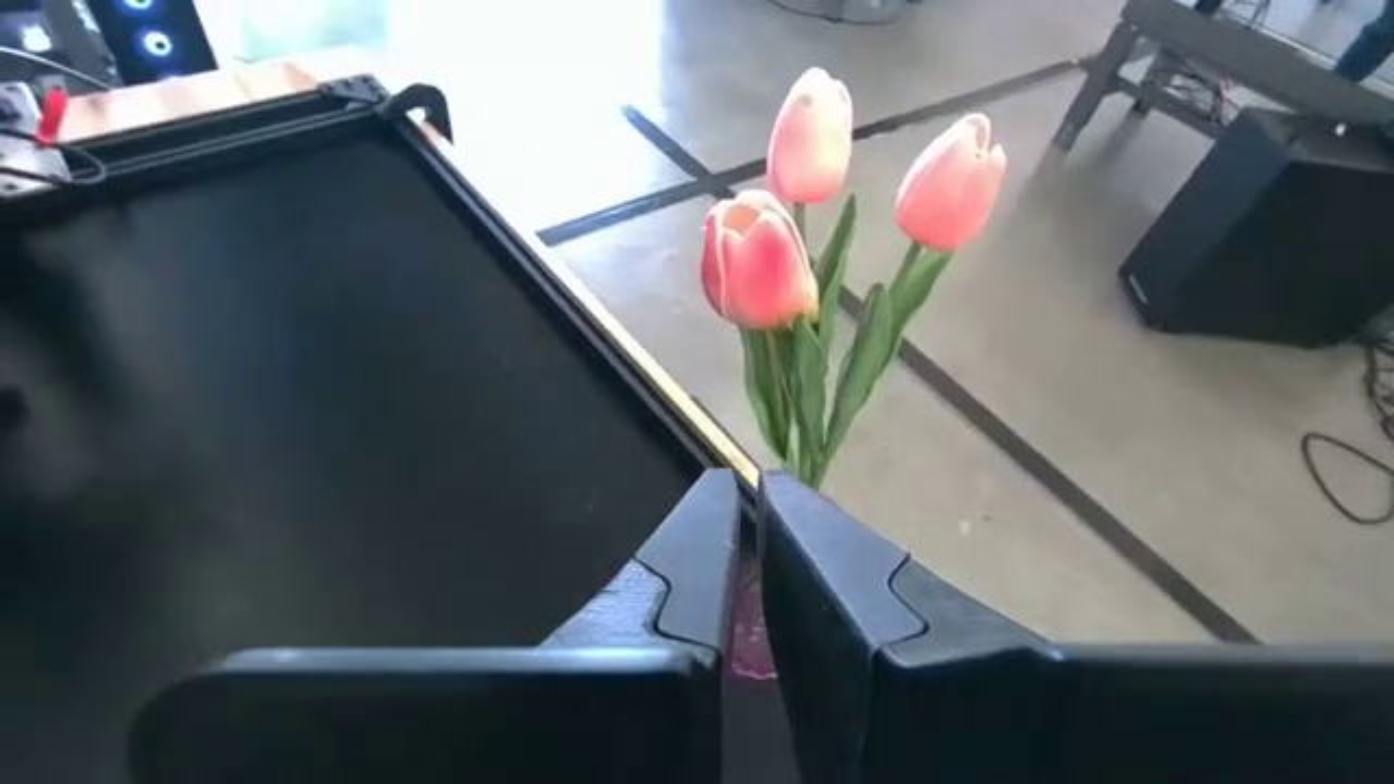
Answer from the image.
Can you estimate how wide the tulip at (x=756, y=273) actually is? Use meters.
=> Best guess: 0.034 m.
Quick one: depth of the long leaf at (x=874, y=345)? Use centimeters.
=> Looks like 29.6 cm.
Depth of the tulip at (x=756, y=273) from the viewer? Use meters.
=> Maybe 0.220 m.
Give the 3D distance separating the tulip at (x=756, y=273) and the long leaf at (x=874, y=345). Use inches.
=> Roughly 3.8 in in a straight line.
